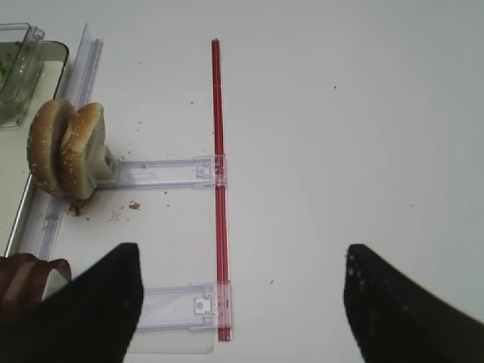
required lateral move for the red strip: left
